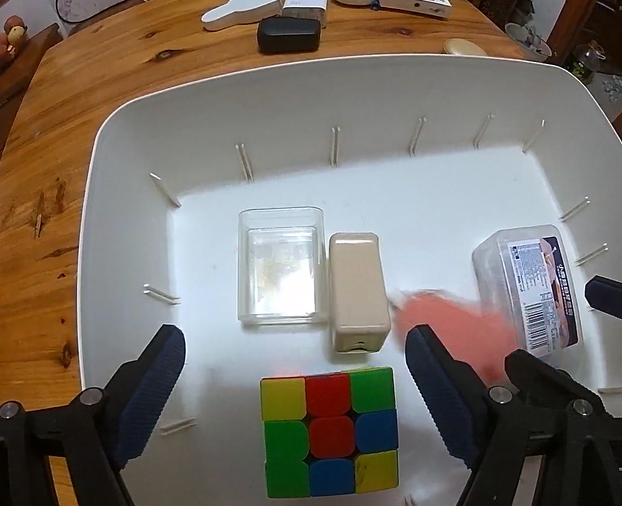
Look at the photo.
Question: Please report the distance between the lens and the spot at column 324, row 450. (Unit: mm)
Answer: 109 millimeters

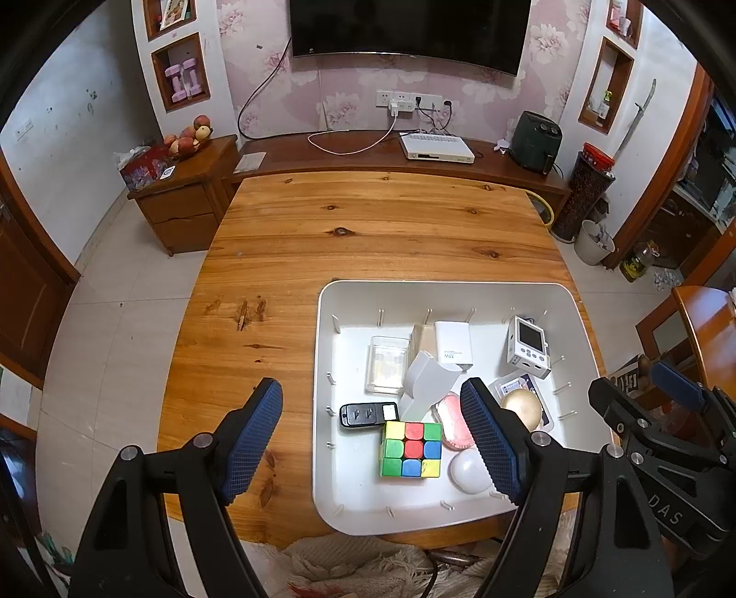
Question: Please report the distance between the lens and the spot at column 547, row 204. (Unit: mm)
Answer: 1091 millimeters

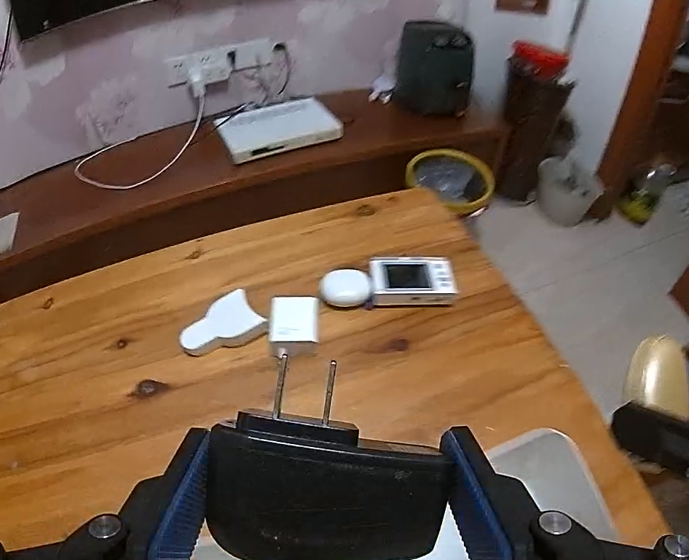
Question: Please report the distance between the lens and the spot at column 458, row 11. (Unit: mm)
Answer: 1392 millimeters

